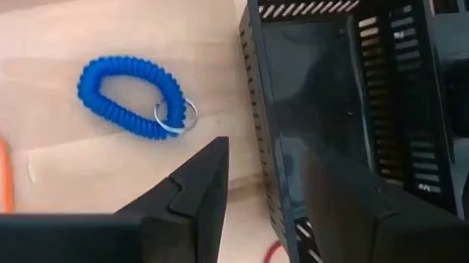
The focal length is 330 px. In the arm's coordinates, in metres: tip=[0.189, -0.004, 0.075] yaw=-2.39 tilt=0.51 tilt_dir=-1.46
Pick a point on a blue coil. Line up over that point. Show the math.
Blue coil: at (104, 67)
Spot straight below the gripper: (208, 132)
Offset right in the picture ≈ -0.058 m
Offset up in the picture ≈ 0.036 m
Picture right, in the arm's axes = (cos(yaw), sin(yaw)) = (cos(-2.39), sin(-2.39)) = (-0.731, -0.683)
Picture up, in the arm's axes = (-sin(yaw), cos(yaw)) = (0.683, -0.731)
Move = offset right × picture right + offset up × picture up = -0.058 × (-0.731, -0.683) + 0.036 × (0.683, -0.731) = (0.067, 0.013) m
New position = tip + move = (0.189, -0.004) + (0.067, 0.013) = (0.256, 0.009) m
Length of the move = √(0.067² + 0.013²) = 0.068 m
Lined up before moving (within 0.02 m)? 0.068 ≥ 0.02, so no
